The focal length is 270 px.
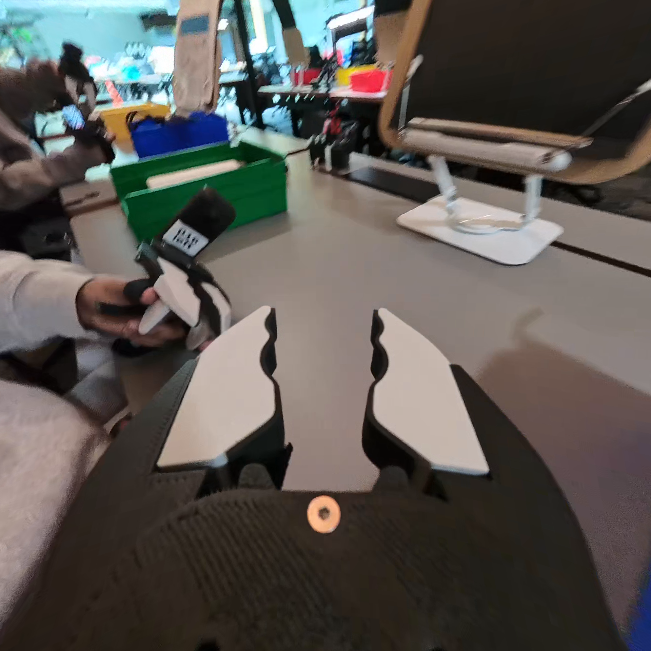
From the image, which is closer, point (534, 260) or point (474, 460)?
point (474, 460)

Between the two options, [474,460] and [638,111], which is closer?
[474,460]

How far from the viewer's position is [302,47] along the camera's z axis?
2.184 meters

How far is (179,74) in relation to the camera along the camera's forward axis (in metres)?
1.120

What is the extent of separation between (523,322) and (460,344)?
85 mm

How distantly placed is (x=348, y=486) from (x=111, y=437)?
27.2 cm

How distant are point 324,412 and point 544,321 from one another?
10.71 inches

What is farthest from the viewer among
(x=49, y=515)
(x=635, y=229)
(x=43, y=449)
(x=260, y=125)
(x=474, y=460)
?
(x=260, y=125)

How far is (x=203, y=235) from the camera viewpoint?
31.7 cm

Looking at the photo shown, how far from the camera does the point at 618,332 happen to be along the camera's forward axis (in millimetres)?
294

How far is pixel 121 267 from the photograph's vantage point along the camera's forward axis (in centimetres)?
45.9

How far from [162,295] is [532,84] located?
1.415 ft

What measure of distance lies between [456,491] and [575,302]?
15.37 inches

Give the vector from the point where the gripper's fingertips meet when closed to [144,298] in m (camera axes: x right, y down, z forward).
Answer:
(-0.158, -0.016, 0.093)

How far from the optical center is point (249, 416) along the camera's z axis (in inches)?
2.89

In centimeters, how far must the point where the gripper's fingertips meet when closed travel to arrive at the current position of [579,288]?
38.2

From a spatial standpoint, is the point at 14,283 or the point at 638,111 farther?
the point at 14,283

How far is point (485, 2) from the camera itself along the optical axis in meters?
0.315

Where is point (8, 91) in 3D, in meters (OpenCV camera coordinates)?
(-0.840, -0.621, 0.725)

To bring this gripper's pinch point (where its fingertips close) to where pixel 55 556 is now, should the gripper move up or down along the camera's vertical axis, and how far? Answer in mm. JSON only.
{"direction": "down", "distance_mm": 47}

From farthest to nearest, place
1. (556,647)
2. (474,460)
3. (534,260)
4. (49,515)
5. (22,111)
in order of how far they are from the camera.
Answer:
(22,111) → (534,260) → (49,515) → (474,460) → (556,647)

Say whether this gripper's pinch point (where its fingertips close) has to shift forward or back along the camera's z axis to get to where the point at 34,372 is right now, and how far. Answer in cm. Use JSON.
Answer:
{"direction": "forward", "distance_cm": 69.9}

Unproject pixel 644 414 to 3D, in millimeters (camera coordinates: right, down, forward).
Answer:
(270, 76, 231)

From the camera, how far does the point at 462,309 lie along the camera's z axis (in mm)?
336

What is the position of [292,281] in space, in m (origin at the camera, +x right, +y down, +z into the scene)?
(-0.049, -0.065, 0.400)

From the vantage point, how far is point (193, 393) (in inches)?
3.15

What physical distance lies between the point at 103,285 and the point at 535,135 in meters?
0.484
